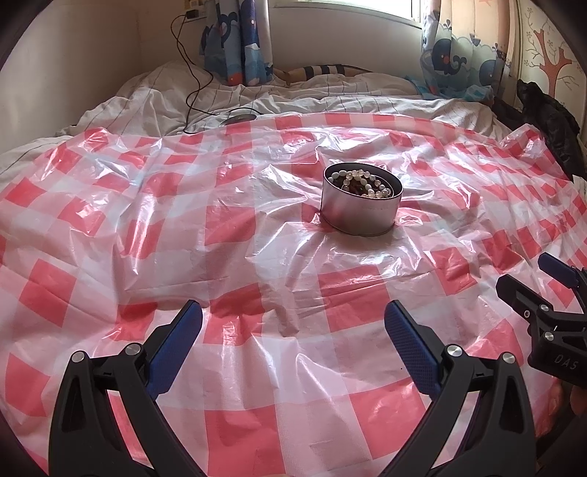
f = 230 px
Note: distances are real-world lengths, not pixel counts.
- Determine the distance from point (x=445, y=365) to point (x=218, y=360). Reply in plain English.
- Approximately 15.0cm.
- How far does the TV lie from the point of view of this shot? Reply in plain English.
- I can't find the TV in this picture.
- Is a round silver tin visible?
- yes
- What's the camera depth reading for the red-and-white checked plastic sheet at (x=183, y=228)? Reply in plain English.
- About 22.7cm.
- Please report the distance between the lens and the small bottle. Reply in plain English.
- I'd need a view that shows the small bottle, and this one doesn't.
